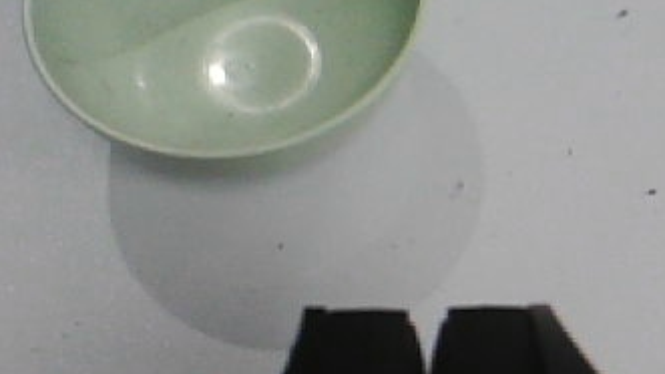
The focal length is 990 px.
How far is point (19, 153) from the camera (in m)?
0.363
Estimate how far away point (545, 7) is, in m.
0.400
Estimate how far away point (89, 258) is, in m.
0.344
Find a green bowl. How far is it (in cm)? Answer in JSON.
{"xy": [222, 7], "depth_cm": 39.9}
